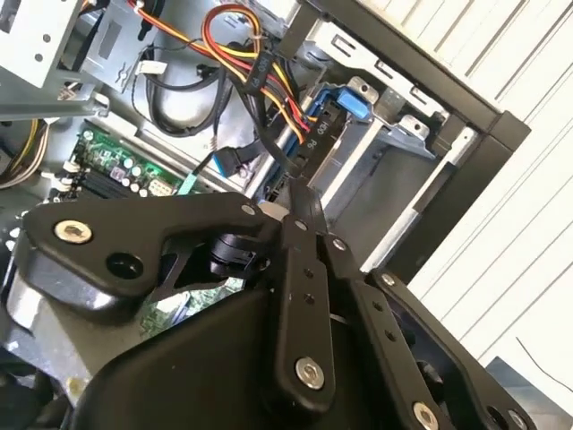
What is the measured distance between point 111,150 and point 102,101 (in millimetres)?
45

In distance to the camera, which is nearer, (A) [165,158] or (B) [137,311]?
(B) [137,311]

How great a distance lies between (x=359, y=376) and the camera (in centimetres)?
7.7

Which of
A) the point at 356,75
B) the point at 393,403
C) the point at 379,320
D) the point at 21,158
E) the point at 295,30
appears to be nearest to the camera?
the point at 393,403

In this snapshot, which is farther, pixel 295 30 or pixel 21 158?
pixel 21 158

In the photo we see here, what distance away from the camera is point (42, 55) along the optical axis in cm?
17.3

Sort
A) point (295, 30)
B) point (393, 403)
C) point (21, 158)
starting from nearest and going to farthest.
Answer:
1. point (393, 403)
2. point (295, 30)
3. point (21, 158)

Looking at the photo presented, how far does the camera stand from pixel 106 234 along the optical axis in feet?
0.240

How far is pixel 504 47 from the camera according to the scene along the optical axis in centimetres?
33.6

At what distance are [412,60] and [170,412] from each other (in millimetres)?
177

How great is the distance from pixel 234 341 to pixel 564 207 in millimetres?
449

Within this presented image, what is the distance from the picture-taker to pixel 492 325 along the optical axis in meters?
0.432

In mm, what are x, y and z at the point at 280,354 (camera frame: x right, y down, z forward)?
(-1, 25, 64)

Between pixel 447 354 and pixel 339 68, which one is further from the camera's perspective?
pixel 339 68

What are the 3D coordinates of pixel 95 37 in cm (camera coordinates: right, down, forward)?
(-14.5, -13.5, 26.7)

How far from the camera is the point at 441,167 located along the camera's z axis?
193 mm

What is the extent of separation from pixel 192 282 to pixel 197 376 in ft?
0.150

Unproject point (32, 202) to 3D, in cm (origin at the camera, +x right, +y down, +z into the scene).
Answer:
(-24.8, -1.2, 34.3)

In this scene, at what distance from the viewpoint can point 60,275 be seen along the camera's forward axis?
0.206 feet

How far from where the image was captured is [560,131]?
14.21 inches

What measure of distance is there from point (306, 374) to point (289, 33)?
157mm

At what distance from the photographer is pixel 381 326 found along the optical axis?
0.279 ft
